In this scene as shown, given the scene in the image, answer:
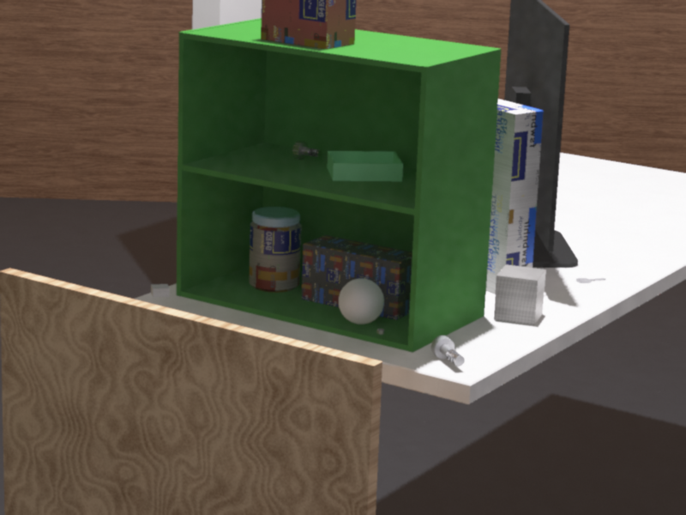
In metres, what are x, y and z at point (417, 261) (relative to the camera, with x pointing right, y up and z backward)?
(0.103, -0.005, -2.369)

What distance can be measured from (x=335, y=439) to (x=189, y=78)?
0.698 meters

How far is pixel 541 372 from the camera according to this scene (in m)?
4.385

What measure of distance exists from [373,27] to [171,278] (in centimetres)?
128.1

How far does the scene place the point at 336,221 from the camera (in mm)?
2692

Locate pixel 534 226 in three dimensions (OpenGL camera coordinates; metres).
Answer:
(0.302, 0.049, -2.679)

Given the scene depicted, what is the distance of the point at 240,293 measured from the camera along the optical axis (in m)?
2.619

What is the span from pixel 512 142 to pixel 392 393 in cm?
167.0

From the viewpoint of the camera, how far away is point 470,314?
2538 mm

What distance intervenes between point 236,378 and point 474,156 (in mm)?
534

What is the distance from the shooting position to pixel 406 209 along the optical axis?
236.1 centimetres

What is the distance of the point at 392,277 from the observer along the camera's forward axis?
250.5 cm

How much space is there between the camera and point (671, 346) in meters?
4.624

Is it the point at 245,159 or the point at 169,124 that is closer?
the point at 245,159

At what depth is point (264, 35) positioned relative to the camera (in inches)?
97.06

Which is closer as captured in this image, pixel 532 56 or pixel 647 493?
pixel 532 56

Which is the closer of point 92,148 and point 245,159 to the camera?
point 245,159
